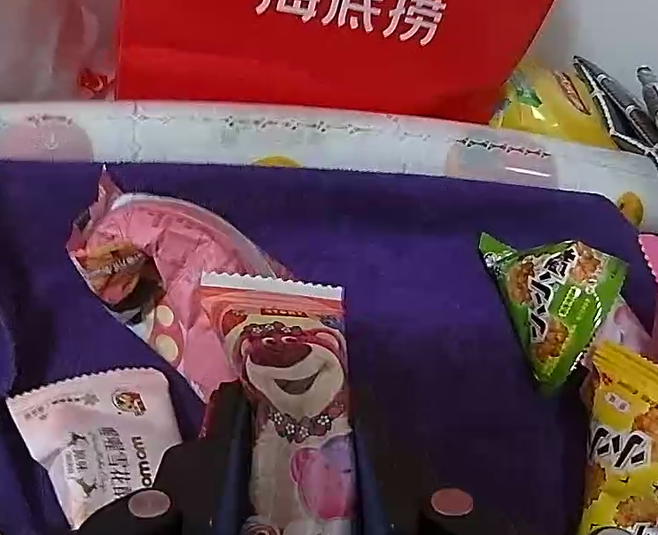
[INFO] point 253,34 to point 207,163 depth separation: 1.3 inches
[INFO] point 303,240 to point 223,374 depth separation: 3.9 inches
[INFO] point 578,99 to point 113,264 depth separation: 9.4 inches
